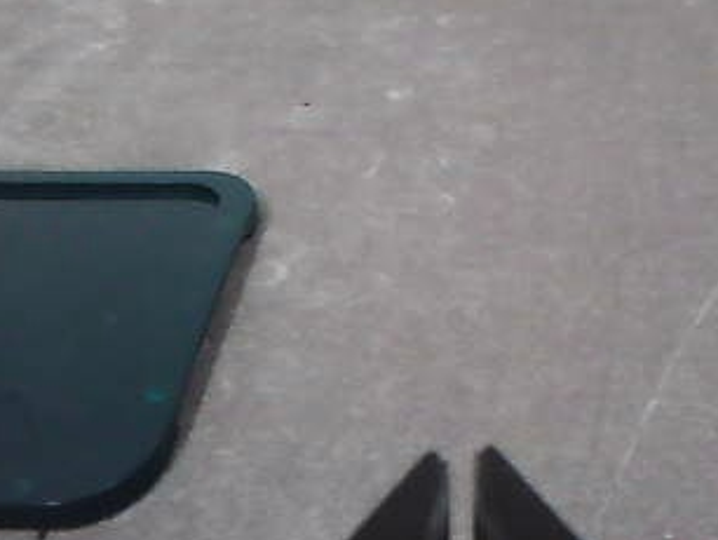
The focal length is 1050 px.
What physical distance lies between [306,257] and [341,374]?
62 mm

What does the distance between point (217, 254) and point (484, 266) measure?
8.8 cm

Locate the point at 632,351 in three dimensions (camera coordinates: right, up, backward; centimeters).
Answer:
(8.1, -2.4, -30.9)

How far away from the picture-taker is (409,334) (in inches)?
12.72

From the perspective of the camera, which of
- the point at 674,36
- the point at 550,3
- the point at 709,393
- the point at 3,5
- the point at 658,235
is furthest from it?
the point at 3,5

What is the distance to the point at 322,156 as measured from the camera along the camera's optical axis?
1.358ft

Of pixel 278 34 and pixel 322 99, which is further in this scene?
pixel 278 34

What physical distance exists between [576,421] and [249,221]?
0.140 m

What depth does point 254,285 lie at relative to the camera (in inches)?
13.75

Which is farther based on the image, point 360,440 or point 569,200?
point 569,200

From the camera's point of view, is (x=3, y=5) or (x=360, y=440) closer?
(x=360, y=440)

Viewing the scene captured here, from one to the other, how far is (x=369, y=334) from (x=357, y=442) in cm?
4.6

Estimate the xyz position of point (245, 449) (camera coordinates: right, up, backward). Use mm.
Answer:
(-30, -48, -290)

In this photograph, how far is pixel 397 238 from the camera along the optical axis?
365 mm

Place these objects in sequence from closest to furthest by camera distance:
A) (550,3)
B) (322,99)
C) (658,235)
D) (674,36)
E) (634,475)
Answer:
(634,475) → (658,235) → (322,99) → (674,36) → (550,3)

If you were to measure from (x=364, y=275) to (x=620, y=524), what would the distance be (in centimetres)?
12.5

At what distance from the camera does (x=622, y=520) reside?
10.18 inches

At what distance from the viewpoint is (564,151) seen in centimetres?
40.5

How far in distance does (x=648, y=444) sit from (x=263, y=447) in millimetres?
103

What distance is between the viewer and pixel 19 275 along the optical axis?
35.7 cm

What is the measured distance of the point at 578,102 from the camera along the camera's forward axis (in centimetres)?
43.7

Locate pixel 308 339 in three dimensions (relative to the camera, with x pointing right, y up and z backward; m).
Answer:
(-0.015, -0.021, -0.325)

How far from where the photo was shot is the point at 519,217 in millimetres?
371
